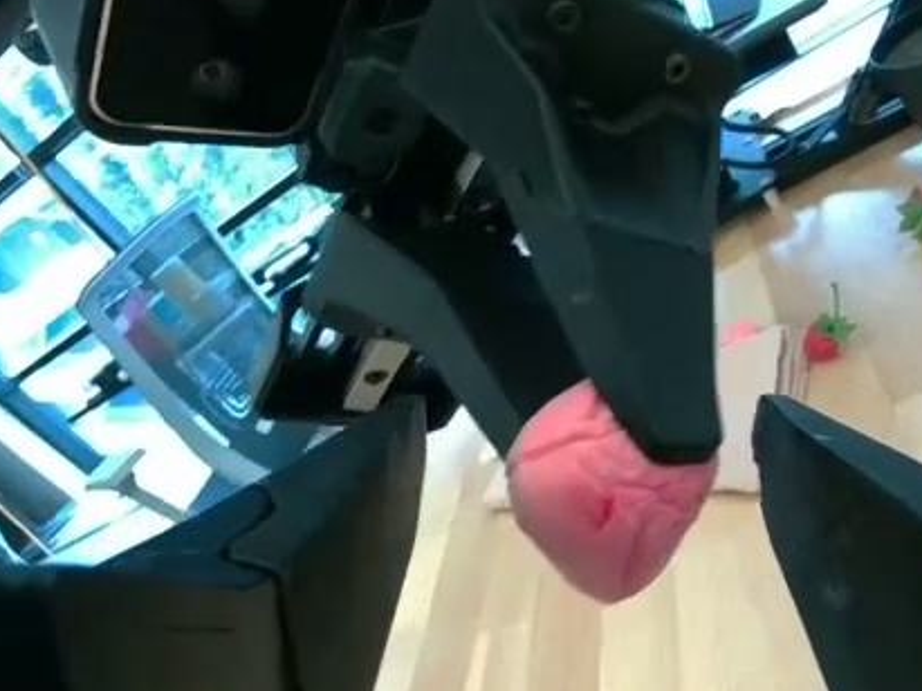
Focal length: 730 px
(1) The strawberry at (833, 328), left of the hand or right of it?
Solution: right
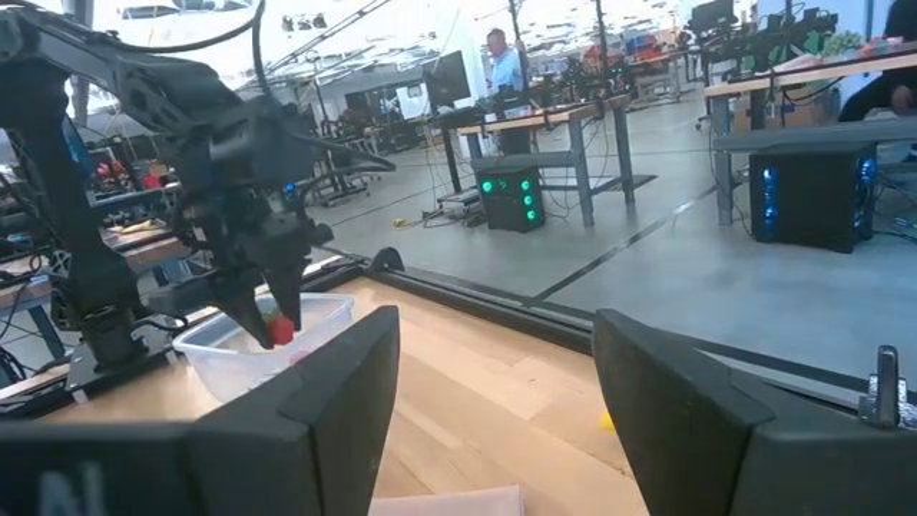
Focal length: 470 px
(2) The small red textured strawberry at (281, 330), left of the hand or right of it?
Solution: left
